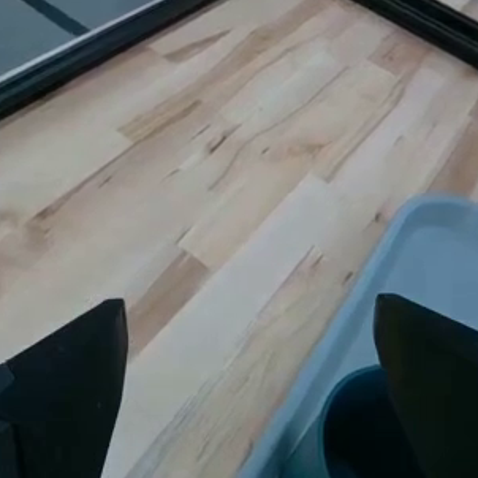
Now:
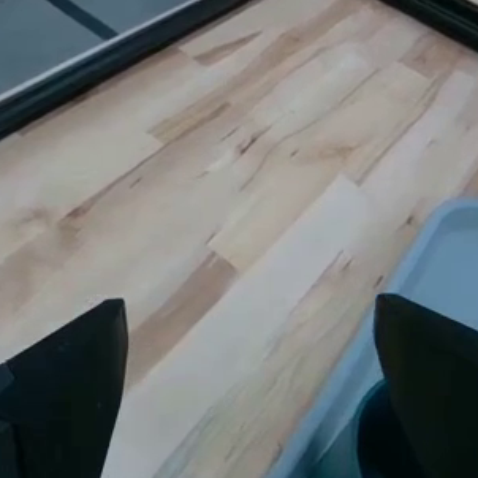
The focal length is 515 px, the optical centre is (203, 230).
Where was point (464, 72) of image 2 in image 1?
[430, 69]
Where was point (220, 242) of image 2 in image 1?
[191, 241]
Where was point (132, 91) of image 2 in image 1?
[101, 89]
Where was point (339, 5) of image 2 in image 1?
[308, 3]
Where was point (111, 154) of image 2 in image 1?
[80, 153]
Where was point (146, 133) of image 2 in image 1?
[116, 132]
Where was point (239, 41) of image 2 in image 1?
[209, 39]
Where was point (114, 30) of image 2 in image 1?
[85, 27]
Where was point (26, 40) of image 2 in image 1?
out of view
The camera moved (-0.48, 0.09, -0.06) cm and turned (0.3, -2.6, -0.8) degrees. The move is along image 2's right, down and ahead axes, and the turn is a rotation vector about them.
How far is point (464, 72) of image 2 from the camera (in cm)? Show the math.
In image 1: (430, 69)
Lens distortion: small
Corrected for the turn = (430, 69) rotated by (-0.3, 2.6, 0.8) degrees = (460, 72)
Parallax in x = 460 - 464 = -4 px, too small to triangulate
Depth by eye ≈ 63.5 cm
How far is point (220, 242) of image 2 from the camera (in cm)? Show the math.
In image 1: (191, 241)
Lens distortion: small
Corrected for the turn = (191, 241) rotated by (-0.3, 2.6, 0.8) degrees = (214, 244)
Parallax in x = 214 - 220 = -6 px, too small to triangulate
Depth by eye ≈ 42.0 cm
